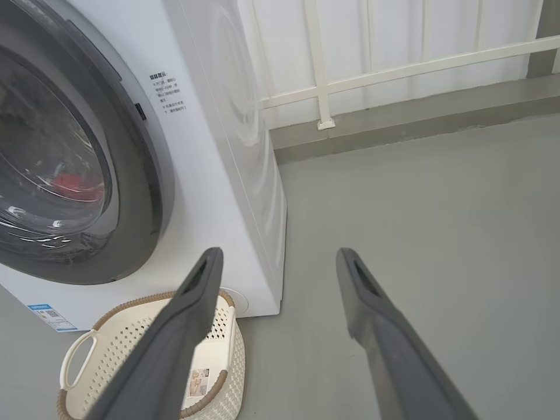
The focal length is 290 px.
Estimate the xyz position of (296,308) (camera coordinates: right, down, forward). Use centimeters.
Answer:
(3.5, 21.3, 61.0)

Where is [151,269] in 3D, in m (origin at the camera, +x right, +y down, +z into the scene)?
(-0.237, 0.111, 0.517)

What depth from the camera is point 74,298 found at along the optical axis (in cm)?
58.9

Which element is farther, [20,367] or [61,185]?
[20,367]

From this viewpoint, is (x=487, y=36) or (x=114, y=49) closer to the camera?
(x=114, y=49)

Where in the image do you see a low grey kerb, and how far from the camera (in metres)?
(452,116), 1.037 metres

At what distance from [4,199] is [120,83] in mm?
357

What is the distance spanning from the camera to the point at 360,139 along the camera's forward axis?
1.117 meters

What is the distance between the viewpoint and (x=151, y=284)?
0.544 meters

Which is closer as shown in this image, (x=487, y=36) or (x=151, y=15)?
(x=151, y=15)

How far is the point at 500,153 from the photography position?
88.7 cm

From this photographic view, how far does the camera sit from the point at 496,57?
3.405 ft

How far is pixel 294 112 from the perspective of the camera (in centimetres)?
121.1

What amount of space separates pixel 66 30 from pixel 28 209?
0.365 m

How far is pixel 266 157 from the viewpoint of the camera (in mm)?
681

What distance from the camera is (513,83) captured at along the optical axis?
1109 millimetres

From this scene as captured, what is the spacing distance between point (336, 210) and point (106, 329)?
64.2 cm

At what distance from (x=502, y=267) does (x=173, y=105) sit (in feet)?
2.176

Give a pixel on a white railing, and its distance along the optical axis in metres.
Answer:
(424,63), 1.060 metres
